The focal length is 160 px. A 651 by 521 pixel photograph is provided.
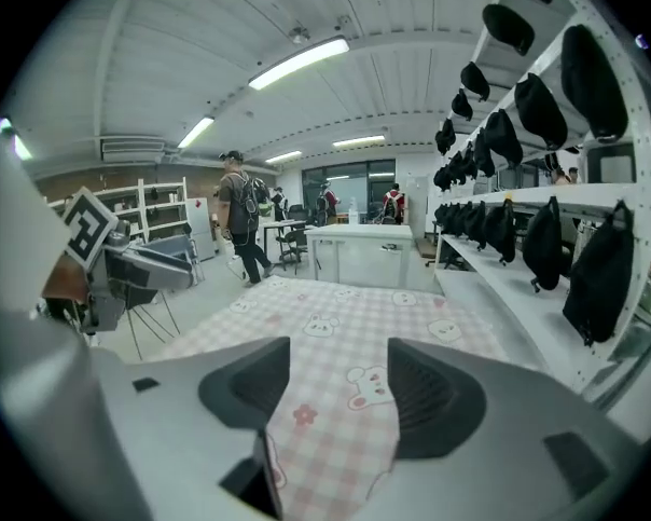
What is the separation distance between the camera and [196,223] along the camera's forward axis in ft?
10.72

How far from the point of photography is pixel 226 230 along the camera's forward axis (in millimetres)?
1639

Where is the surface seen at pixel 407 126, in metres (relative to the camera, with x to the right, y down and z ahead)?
(1.717, -2.894, 2.648)

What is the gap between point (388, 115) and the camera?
2.41 meters

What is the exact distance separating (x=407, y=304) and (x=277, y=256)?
3.06 m

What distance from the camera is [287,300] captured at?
493 mm

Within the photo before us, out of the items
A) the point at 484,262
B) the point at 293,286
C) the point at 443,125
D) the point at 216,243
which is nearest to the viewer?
the point at 293,286

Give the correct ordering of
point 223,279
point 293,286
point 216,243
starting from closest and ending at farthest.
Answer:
point 293,286 → point 223,279 → point 216,243

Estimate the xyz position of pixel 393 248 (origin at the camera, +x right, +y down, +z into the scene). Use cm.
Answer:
(149.2, -26.2, 335.8)

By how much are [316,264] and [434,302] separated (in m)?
1.04

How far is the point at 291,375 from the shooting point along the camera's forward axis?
247mm

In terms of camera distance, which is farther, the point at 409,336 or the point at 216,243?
the point at 216,243

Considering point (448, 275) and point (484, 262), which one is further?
point (448, 275)

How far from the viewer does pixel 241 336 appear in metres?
0.34

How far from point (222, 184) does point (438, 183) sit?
2.27 metres

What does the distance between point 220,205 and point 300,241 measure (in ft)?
3.67

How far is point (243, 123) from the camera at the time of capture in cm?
244.9

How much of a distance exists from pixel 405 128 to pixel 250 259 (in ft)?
13.21

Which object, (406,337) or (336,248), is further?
(336,248)

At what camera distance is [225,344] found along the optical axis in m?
0.31

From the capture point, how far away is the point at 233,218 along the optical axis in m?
1.63

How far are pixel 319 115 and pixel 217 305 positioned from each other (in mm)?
3557

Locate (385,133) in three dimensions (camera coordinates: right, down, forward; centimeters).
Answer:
(129.7, -287.7, 296.1)
